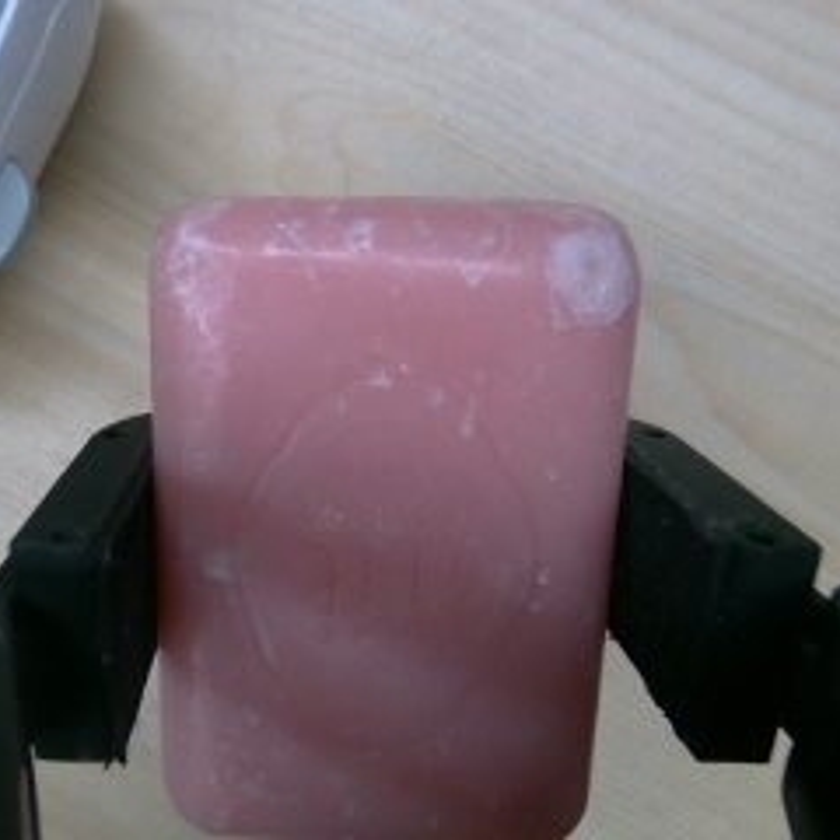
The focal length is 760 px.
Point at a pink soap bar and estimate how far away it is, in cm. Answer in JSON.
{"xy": [397, 334], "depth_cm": 7.2}
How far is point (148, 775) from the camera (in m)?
0.191
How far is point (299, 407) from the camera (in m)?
0.073
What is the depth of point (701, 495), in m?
0.076
